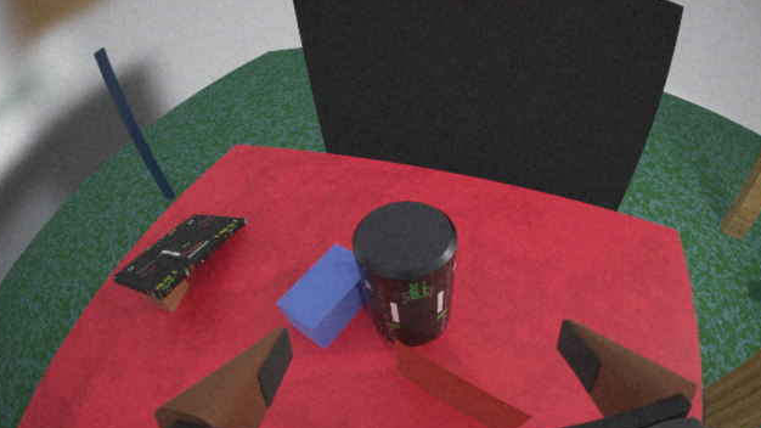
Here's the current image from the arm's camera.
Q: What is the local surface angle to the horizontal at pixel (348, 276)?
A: 0 deg
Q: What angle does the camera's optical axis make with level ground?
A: 42 deg
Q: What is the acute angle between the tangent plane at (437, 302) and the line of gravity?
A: 0 deg
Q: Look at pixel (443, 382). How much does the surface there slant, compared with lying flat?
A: 90 deg
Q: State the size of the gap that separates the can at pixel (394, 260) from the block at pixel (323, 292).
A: 7 millimetres
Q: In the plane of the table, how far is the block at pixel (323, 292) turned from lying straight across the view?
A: 53 deg
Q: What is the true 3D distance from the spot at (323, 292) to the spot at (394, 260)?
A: 103 millimetres
